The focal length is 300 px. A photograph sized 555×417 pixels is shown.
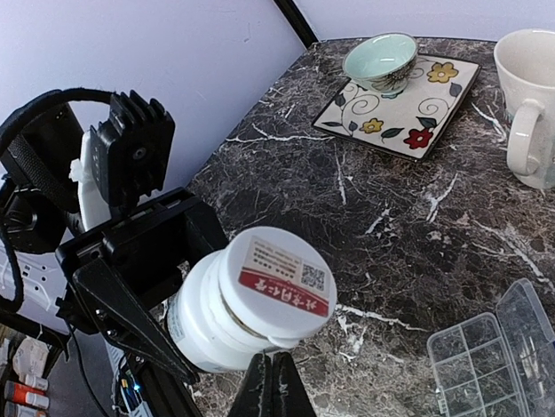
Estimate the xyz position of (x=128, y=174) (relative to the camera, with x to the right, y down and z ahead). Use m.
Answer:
(-0.069, -0.016, 0.129)

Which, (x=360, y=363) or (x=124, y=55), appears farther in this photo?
(x=124, y=55)

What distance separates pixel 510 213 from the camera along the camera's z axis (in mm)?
248

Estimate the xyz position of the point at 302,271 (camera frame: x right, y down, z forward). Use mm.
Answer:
(8, 20, 96)

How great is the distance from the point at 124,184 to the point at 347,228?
0.274 meters

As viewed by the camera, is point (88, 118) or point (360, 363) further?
point (88, 118)

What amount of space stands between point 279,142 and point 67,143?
394 millimetres

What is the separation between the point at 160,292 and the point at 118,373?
377 millimetres

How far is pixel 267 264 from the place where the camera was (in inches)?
3.64

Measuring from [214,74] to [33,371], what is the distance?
3.024 feet

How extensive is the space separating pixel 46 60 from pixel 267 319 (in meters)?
0.625

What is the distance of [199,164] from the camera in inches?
26.88

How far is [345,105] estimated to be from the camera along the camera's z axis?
1.529 feet

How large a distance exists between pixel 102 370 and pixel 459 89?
75.0cm

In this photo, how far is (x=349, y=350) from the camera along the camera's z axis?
0.272 metres

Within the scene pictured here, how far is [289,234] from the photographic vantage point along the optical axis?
0.104m

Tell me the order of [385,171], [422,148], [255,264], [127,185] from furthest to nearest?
[385,171]
[422,148]
[127,185]
[255,264]

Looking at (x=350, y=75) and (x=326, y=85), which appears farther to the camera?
(x=326, y=85)

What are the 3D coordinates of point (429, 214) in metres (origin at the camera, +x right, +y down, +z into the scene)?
(0.165, 0.007, 0.303)

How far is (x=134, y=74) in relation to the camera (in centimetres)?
52.9

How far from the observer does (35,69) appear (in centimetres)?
40.5

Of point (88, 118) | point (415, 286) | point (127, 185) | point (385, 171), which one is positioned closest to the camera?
point (127, 185)

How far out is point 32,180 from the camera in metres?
0.168
